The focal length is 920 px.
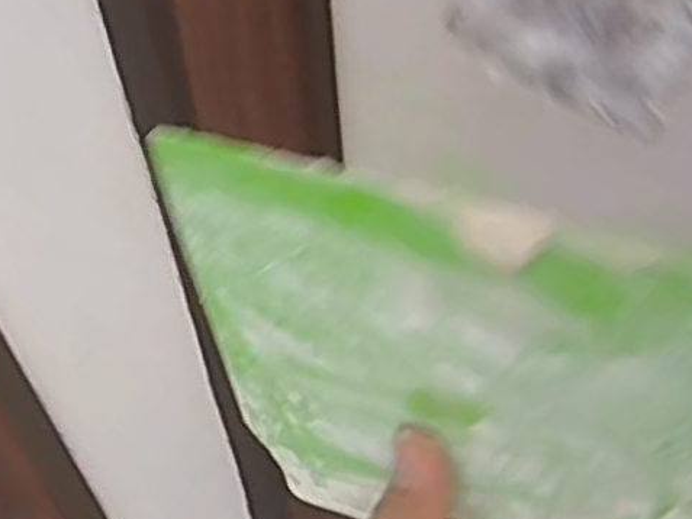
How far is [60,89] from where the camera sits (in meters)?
0.42

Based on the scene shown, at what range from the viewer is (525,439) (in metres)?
0.24

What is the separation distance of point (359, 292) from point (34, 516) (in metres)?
0.50

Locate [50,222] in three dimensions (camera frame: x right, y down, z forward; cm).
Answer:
(-14.7, -1.8, 46.9)

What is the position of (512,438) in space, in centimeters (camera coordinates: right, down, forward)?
(4.4, 4.8, 24.2)

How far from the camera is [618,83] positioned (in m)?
0.23

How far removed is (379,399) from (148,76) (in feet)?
0.75

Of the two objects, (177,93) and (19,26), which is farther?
(177,93)

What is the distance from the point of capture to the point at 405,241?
22.0cm

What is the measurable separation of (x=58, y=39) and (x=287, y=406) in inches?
8.29

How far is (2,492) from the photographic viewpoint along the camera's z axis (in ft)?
2.04

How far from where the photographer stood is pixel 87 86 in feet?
1.37

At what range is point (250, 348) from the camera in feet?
0.89

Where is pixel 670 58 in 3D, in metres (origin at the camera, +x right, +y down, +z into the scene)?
(0.084, -0.052, 0.232)

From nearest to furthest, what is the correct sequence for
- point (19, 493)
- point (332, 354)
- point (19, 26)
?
point (332, 354) < point (19, 26) < point (19, 493)

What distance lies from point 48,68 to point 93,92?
22mm

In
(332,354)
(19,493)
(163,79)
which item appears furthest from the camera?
(19,493)

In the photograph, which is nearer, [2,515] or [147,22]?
[147,22]

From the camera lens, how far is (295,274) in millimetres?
246

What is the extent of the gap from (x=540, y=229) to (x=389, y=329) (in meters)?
0.06

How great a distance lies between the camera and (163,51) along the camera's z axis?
422 mm

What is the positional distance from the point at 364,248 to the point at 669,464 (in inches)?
3.60

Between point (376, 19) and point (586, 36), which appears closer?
point (586, 36)
